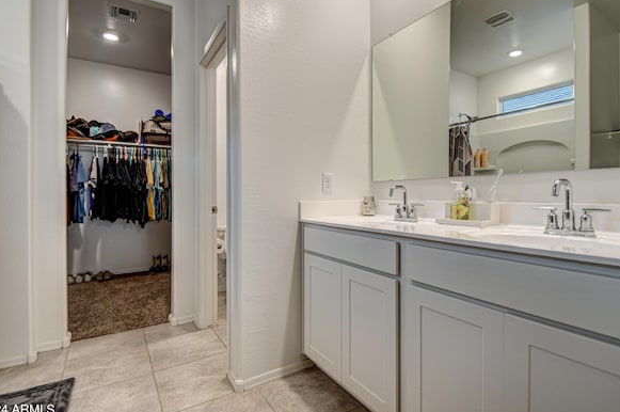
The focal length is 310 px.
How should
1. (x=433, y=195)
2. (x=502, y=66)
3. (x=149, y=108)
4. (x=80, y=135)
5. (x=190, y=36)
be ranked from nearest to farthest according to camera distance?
(x=502, y=66) < (x=433, y=195) < (x=190, y=36) < (x=80, y=135) < (x=149, y=108)

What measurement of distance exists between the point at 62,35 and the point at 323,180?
6.68 feet

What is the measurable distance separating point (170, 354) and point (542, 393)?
2.01 meters

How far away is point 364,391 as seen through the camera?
50.9 inches

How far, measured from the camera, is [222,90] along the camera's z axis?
3296mm

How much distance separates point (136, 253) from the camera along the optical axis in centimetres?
419

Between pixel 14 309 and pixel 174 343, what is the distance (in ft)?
3.10

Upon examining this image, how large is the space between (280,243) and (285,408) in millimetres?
787

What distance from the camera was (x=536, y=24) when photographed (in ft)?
4.21

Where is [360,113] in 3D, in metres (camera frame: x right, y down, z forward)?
(0.34, -0.61, 2.01)

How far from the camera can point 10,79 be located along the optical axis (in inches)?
74.4

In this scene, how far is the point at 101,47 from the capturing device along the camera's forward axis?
3608 mm

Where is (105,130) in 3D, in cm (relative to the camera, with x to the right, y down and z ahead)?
(-243, -90, 372)

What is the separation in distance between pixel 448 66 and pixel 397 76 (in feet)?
1.12

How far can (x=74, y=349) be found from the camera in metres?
2.10

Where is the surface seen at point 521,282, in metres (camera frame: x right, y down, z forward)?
(0.55, 0.20, 0.78)

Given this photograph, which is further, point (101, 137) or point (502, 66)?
point (101, 137)

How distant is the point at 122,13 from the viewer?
9.48ft

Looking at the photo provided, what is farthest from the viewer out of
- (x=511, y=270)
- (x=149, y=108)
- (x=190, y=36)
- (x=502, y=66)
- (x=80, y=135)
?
(x=149, y=108)

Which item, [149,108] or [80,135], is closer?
[80,135]

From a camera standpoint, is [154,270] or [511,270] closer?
[511,270]

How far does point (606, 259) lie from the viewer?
0.62 m

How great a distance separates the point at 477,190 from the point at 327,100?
0.99 metres
